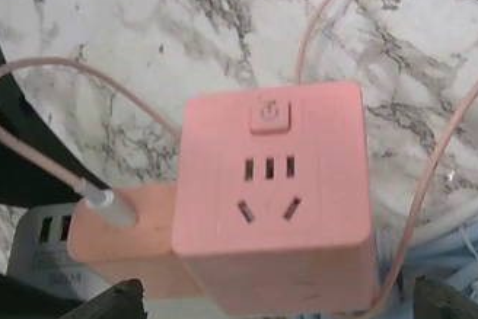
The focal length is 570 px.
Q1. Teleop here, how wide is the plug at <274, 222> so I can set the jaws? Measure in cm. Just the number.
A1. 5.7

